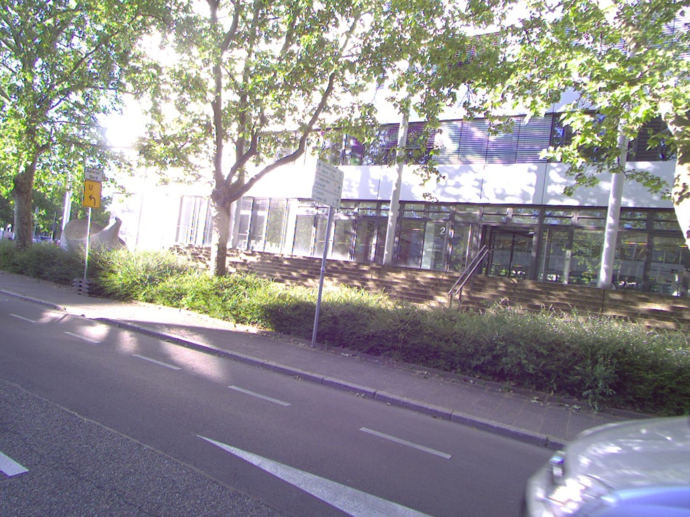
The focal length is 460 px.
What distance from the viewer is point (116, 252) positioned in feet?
45.1

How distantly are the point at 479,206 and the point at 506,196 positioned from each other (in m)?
1.24

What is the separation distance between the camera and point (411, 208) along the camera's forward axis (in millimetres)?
27621

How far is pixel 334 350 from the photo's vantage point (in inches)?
359

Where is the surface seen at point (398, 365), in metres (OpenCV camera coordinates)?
(0.98, 1.90, 8.47)

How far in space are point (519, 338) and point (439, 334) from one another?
144 centimetres

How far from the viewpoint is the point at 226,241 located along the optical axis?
11770mm

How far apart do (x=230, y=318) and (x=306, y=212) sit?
53.8 feet

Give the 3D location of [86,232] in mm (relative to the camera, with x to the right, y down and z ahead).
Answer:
(-9466, -922, 16315)

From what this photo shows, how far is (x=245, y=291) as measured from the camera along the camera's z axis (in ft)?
35.9

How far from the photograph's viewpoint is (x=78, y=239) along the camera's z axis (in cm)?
1581

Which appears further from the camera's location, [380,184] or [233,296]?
[380,184]

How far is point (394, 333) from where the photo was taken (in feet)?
28.9

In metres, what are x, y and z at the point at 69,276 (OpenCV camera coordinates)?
(-8.43, 0.52, 13.52)

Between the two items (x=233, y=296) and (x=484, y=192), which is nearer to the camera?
(x=233, y=296)

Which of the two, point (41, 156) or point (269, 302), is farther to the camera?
point (41, 156)

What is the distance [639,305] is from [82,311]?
1504 centimetres

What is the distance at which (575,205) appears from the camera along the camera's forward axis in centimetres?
1921

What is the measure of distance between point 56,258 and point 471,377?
12.9 metres

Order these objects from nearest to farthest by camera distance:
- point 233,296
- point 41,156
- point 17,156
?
point 233,296
point 17,156
point 41,156

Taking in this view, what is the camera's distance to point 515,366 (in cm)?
749

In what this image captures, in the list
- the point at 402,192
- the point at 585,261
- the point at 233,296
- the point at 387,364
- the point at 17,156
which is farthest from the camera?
the point at 585,261

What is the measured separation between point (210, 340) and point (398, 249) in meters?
15.2
